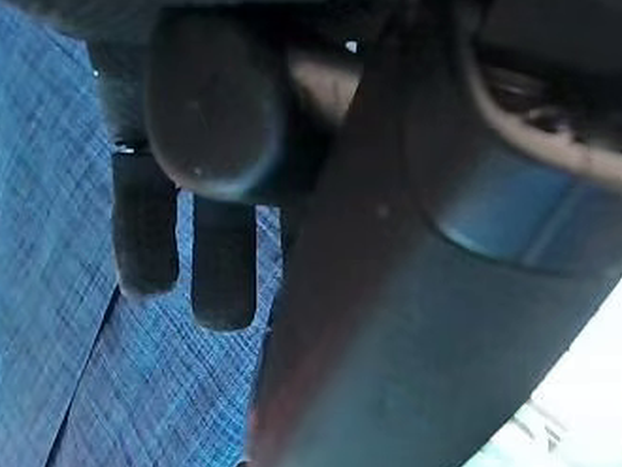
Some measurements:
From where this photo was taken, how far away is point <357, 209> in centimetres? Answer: 5.5 centimetres
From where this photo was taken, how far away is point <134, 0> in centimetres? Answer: 6.3 centimetres
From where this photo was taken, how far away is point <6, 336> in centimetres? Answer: 38.9 centimetres
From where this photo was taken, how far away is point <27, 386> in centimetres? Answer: 36.8 centimetres
